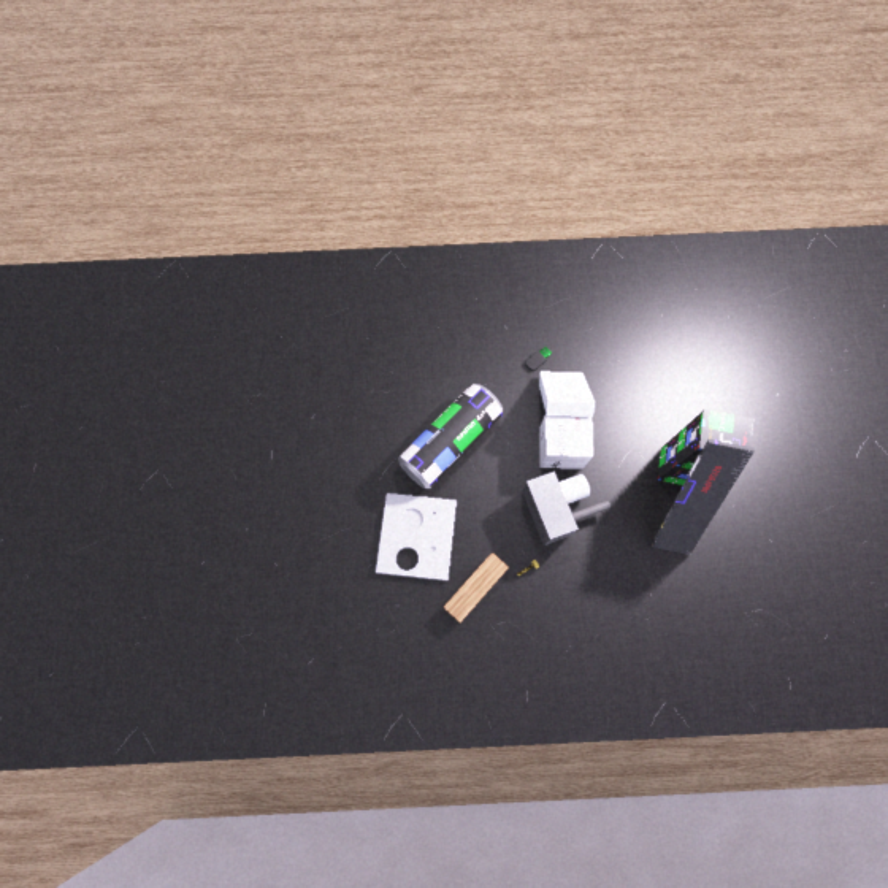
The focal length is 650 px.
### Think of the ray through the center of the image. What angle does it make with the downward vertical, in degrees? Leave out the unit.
16

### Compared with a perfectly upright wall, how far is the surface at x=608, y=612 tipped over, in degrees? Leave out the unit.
90

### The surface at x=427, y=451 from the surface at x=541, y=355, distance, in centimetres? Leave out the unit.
20

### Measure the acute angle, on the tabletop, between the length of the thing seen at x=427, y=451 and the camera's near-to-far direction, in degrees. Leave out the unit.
45

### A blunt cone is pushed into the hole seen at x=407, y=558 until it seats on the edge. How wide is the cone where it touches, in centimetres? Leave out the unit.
3

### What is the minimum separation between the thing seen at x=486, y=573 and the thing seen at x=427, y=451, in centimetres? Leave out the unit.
10

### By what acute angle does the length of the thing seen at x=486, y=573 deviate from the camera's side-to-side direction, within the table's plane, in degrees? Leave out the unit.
47

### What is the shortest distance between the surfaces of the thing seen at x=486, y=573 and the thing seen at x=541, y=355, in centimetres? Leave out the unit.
24

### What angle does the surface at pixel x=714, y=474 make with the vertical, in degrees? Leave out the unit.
29

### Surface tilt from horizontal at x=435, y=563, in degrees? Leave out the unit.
0

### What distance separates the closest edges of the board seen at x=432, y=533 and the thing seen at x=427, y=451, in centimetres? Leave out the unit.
1

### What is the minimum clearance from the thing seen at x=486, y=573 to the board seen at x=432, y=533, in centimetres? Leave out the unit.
2

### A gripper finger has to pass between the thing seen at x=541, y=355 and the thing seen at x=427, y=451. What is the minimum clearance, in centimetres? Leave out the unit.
7

